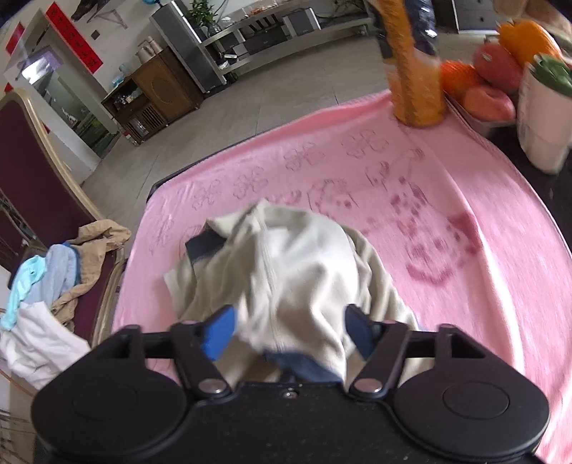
- distance from camera to the navy cuff near (x=204, y=246): 34 cm
- distance from camera to the pink blanket near (x=465, y=214): 24 cm
- distance from camera to the orange bottle near (x=415, y=82): 28 cm
- distance from camera to the spot at pixel (x=268, y=119): 132 cm
- distance from camera to the spot at pixel (x=133, y=212): 147 cm
